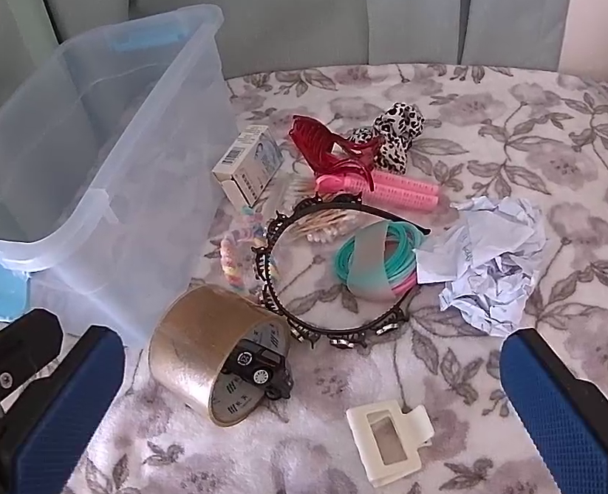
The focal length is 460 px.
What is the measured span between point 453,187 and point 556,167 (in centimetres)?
11.1

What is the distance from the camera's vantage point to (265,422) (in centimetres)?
30.7

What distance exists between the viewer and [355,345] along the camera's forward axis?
1.088 ft

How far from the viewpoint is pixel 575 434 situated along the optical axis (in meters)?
0.072

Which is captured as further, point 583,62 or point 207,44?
point 583,62

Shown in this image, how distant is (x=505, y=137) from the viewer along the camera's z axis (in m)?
0.425

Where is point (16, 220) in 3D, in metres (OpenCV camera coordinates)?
(-0.281, -0.019, 0.382)

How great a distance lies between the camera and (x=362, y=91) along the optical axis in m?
0.516

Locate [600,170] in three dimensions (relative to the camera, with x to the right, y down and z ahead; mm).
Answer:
(292, -67, 376)

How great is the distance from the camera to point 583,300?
306mm

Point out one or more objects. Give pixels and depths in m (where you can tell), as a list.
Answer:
- white clip (385, 432): 0.277 m
- clear plastic bin (94, 206)
- teal ring (382, 261)
- small black toy car (258, 363): 0.303 m
- brown tape roll (210, 360): 0.260 m
- small box (252, 162): 0.426 m

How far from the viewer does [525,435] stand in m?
0.261

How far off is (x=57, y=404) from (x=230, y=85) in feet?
1.836

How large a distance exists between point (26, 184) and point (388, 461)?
0.406m

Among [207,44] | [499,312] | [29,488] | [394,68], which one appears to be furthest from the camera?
[394,68]

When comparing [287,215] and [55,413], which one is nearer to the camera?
[55,413]

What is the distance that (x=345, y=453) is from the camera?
283 mm

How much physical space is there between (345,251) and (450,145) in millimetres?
171
